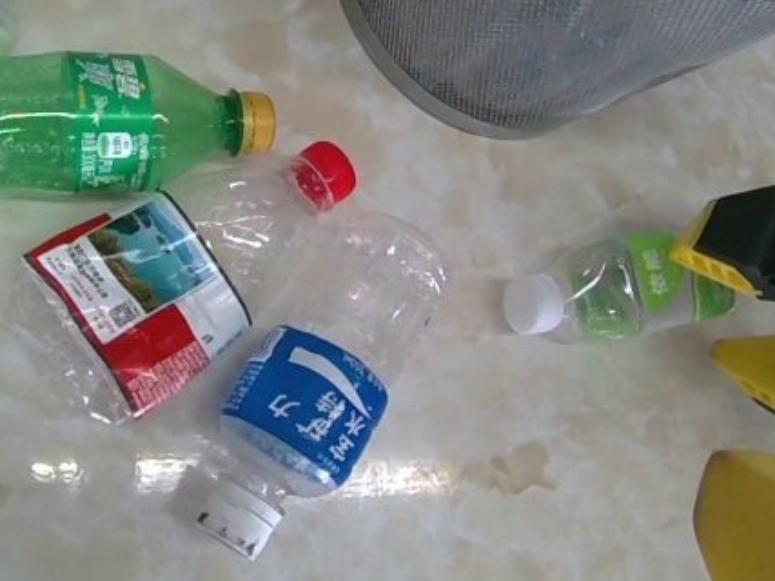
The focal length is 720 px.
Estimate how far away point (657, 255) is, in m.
0.410
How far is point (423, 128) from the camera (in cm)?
43.0
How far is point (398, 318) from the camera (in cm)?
39.0
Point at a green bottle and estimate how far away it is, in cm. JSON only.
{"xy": [58, 126], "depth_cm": 28.3}
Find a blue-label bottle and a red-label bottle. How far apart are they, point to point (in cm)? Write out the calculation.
Blue-label bottle: at (304, 407), depth ≈ 29.4 cm
Red-label bottle: at (140, 298), depth ≈ 30.6 cm
Difference in the image plane ≈ 8.3 cm
Depth difference = 30.6 − 29.4 = 1.2 cm
Distance = √(difference in the image plane² + depth difference²) = √(8.3² + 1.2²) = 8.4 cm
